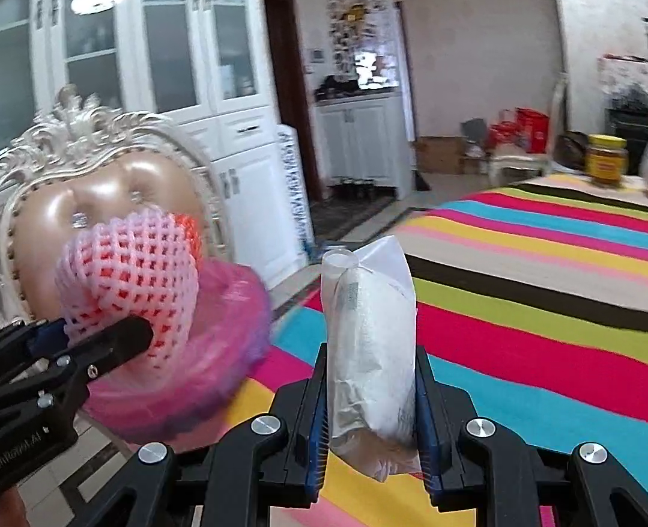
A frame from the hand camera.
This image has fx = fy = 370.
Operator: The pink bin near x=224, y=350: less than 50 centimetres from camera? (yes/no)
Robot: Yes
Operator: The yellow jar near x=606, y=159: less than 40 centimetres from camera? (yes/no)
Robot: No
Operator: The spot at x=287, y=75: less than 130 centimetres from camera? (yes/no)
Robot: No
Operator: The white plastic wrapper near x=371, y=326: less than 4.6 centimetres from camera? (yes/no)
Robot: No
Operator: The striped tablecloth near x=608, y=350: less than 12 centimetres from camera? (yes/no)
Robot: No
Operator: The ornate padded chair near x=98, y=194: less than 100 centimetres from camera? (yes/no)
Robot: Yes
